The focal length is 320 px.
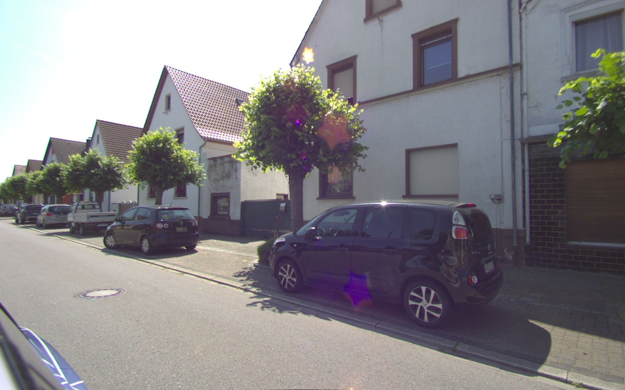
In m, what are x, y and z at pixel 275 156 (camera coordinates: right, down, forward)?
(-0.87, -0.98, 8.83)

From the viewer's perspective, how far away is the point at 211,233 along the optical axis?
56.5 ft

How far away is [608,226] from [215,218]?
15.1 m

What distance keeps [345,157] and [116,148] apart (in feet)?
94.9

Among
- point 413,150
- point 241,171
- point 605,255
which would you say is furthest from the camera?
point 241,171

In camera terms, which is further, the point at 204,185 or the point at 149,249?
the point at 204,185

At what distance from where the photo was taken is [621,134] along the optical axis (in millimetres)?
4395

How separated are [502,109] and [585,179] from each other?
246 centimetres

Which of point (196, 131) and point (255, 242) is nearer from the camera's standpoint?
point (255, 242)

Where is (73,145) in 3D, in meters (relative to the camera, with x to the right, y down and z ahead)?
(-32.94, -6.63, 45.70)

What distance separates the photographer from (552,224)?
770 centimetres

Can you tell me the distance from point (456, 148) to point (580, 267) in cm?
399

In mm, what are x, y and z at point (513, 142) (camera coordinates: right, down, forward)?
(5225, -1271, 8234)

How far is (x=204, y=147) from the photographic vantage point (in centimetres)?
1833

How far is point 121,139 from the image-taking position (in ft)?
103

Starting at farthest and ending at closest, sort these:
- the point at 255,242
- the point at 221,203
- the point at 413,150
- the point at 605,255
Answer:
1. the point at 221,203
2. the point at 255,242
3. the point at 413,150
4. the point at 605,255

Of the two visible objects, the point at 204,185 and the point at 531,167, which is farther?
the point at 204,185

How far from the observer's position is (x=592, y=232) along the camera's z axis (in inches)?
290

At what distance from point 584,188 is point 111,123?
36.5 m

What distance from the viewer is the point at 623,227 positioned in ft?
23.0

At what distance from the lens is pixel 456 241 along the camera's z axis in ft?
13.3

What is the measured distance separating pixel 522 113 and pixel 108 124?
114ft

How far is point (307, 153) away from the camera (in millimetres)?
8445
